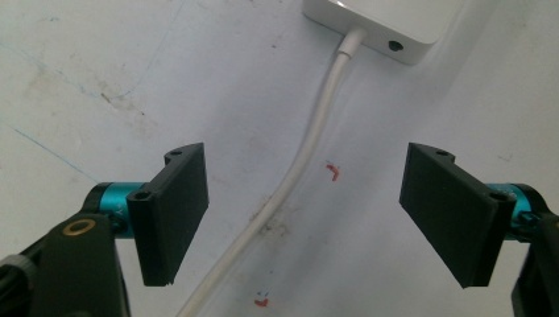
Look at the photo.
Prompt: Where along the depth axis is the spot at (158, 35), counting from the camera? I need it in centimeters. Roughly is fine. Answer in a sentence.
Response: The distance between the lens and the spot at (158, 35) is 21 cm.

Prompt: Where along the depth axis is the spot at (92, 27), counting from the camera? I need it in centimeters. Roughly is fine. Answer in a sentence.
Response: The distance between the lens and the spot at (92, 27) is 21 cm.

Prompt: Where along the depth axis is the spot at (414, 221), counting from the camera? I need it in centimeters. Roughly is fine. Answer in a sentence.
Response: The distance between the lens and the spot at (414, 221) is 11 cm.

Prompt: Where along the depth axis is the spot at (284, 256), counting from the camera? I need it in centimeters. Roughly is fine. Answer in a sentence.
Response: The distance between the lens and the spot at (284, 256) is 18 cm.

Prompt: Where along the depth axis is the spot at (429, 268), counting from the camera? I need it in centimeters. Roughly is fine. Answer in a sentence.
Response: The distance between the lens and the spot at (429, 268) is 17 cm.

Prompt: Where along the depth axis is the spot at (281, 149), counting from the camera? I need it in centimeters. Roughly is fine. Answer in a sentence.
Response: The distance between the lens and the spot at (281, 149) is 19 cm.

